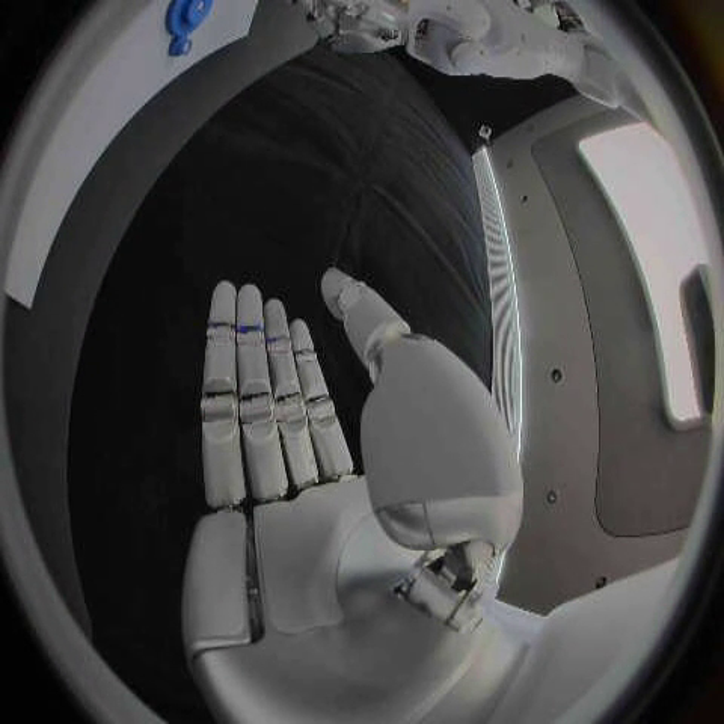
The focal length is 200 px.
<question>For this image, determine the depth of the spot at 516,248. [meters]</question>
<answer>1.28</answer>
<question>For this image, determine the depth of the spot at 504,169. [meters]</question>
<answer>1.43</answer>
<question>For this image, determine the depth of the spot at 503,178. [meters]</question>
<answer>1.44</answer>
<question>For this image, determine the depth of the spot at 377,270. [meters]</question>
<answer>0.74</answer>
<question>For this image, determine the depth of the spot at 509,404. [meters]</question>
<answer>1.09</answer>
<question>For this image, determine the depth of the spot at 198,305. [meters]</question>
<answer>0.40</answer>
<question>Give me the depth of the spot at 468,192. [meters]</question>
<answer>1.37</answer>
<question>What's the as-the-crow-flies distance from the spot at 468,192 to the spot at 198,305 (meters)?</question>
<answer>1.97</answer>
